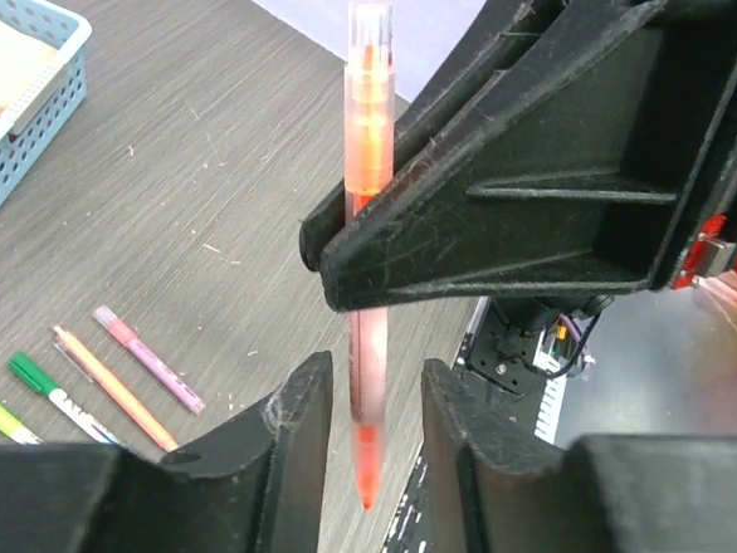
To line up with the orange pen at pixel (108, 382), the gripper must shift left.
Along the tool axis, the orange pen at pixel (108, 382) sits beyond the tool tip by 10.9 cm.
